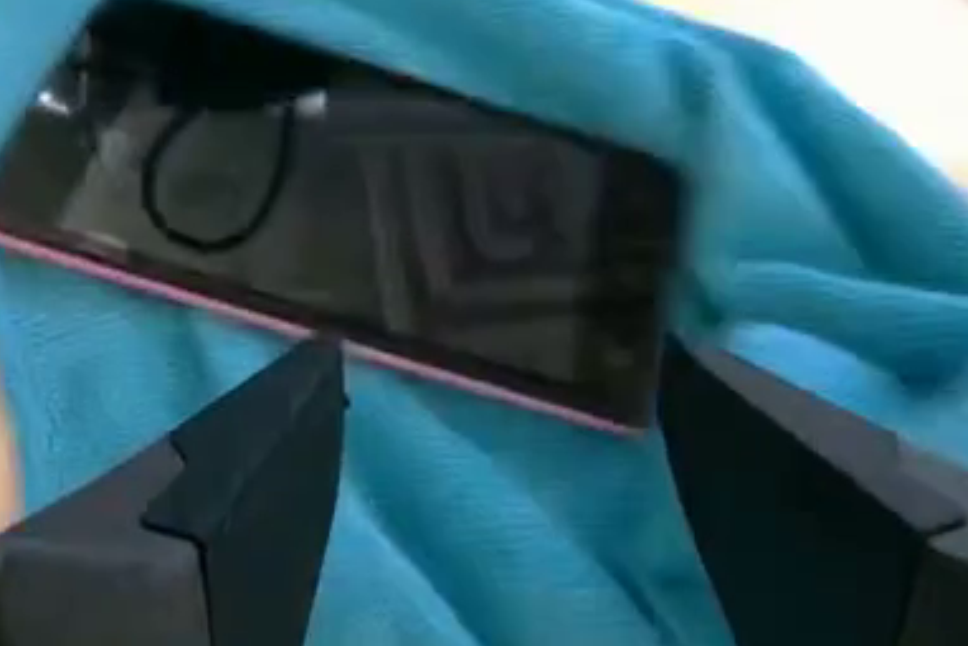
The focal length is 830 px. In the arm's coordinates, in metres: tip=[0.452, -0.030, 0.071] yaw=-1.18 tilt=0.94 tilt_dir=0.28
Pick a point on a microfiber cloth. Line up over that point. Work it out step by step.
Microfiber cloth: at (515, 581)
Spot straight below the gripper: (456, 506)
Offset right in the image ≈ 0.012 m
Offset up in the image ≈ -0.013 m
Image right, in the arm's axes = (cos(yaw), sin(yaw)) = (cos(-1.18), sin(-1.18)) = (0.381, -0.925)
Image up, in the arm's axes = (-sin(yaw), cos(yaw)) = (0.925, 0.381)
Move = offset right · image right + offset up · image up = 0.012 · (0.381, -0.925) + (-0.013) · (0.925, 0.381) = (-0.007, -0.016) m
New position = tip + move = (0.452, -0.030) + (-0.007, -0.016) = (0.445, -0.046) m
Distance to move = √((-0.007)² + (-0.016)²) = 0.017 m
Lined up already (within 0.02 m)? 0.017 < 0.02, so yes
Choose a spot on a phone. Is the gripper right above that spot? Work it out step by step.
Phone: at (234, 171)
Spot straight below the gripper: (456, 506)
Offset right in the image ≈ -0.054 m
Offset up in the image ≈ 0.072 m
Image right, in the arm's axes = (cos(yaw), sin(yaw)) = (cos(-1.18), sin(-1.18)) = (0.381, -0.925)
Image up, in the arm's axes = (-sin(yaw), cos(yaw)) = (0.925, 0.381)
Move = offset right · image right + offset up · image up = -0.054 · (0.381, -0.925) + 0.072 · (0.925, 0.381) = (0.046, 0.077) m
New position = tip + move = (0.452, -0.030) + (0.046, 0.077) = (0.498, 0.047) m
Distance to move = √(0.046² + 0.077²) = 0.090 m
Lined up (within 0.02 m)? 0.090 ≥ 0.02, so no
